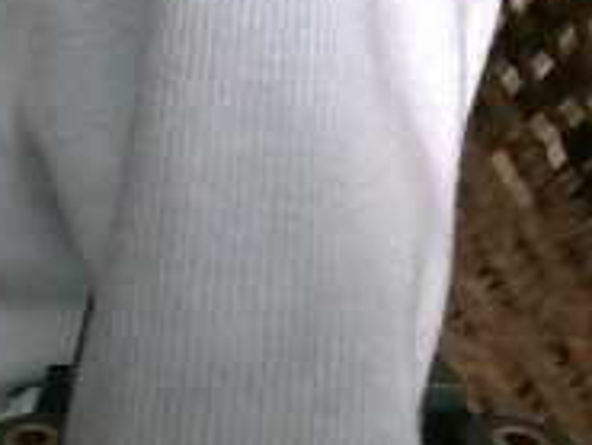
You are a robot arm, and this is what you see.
Question: Need depth of the surface at x=276, y=88 from the camera.
A: 4cm
B: 2cm
C: 7cm
D: 1cm
Answer: C

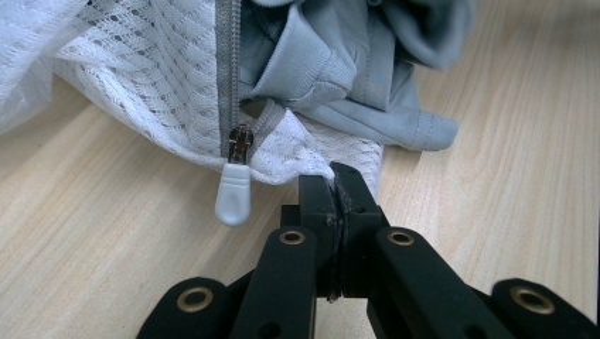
Question: Need depth of the surface at x=498, y=294 from the camera.
A: 6cm
B: 4cm
C: 2cm
D: 8cm
Answer: A

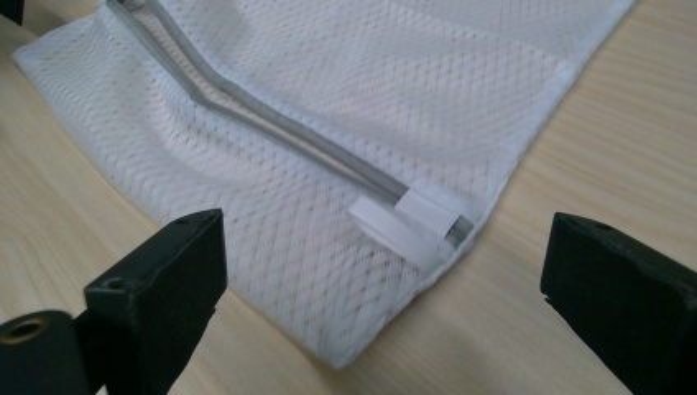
Question: Need depth of the surface at x=303, y=158 from the camera.
A: 5cm
B: 17cm
C: 11cm
D: 7cm
Answer: B

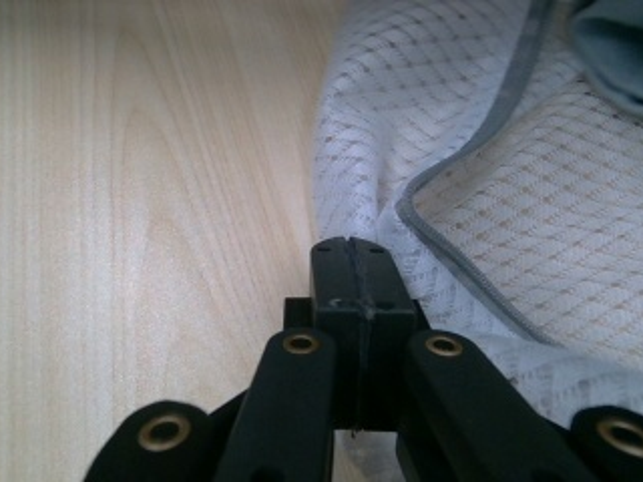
Question: Need depth of the surface at x=274, y=133 from the camera.
A: 26cm
B: 14cm
Answer: B

